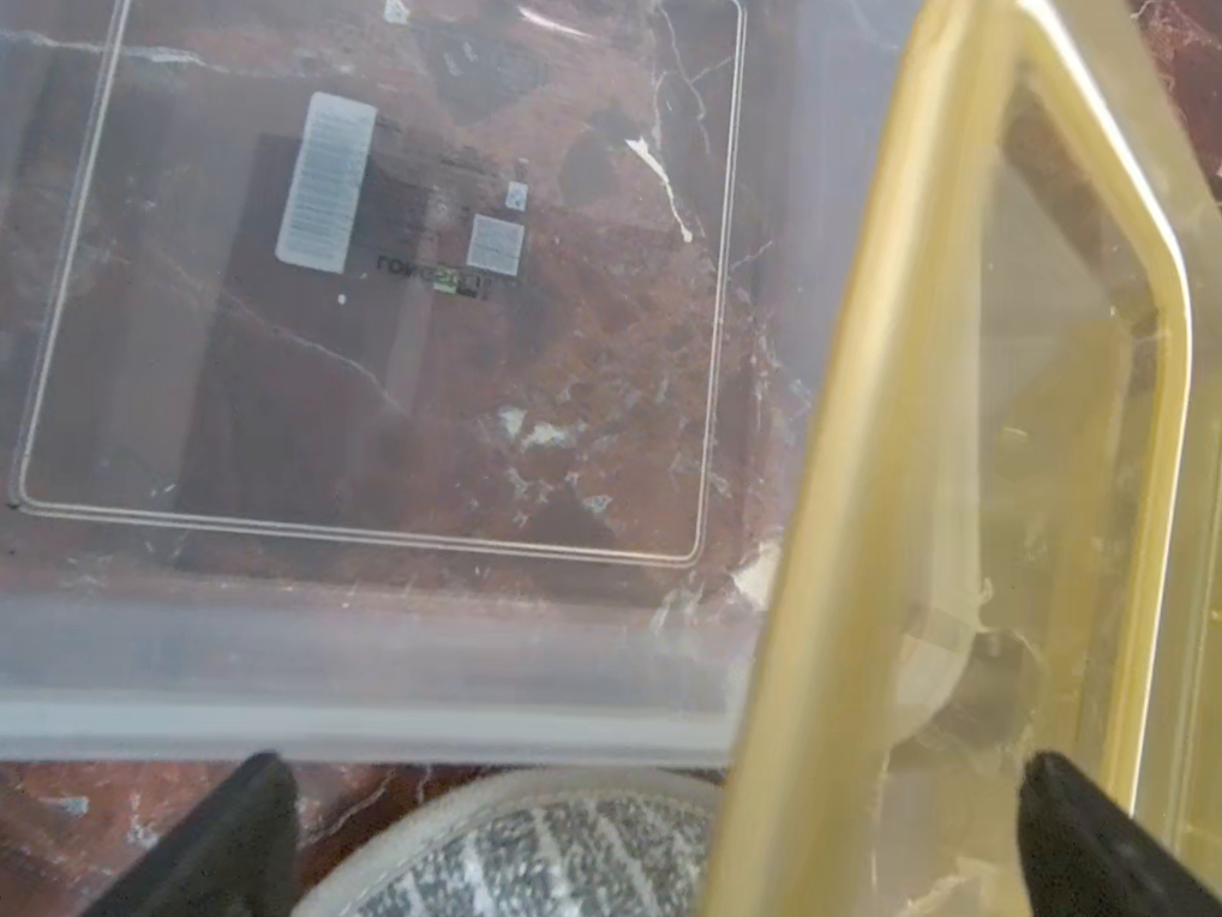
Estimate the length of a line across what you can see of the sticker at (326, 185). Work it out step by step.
True span ≈ 3.5 cm
Opposite edges: (307, 267), (347, 100)
Apparent span = √((347 − 307)² + (267 − 100)²) = 172 px
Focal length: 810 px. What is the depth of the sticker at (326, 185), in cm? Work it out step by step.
Distance from the camera = focal length × true span ÷ apparent span = 810 × 3.5 ÷ 172 = 16.5 cm
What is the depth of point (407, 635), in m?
0.163
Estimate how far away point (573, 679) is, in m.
0.171
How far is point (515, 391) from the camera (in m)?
0.177
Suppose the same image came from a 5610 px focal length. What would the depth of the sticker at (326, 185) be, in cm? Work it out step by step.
Distance from the camera = focal length × true span ÷ apparent span = 5610 × 3.5 ÷ 172 = 114.2 cm
